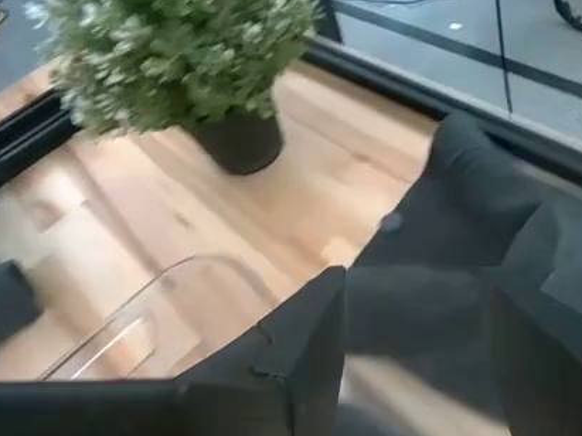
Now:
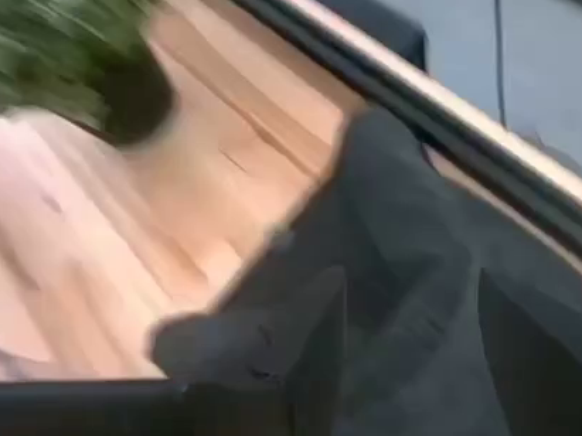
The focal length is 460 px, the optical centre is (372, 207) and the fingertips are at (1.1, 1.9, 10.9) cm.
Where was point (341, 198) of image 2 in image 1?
[437, 181]
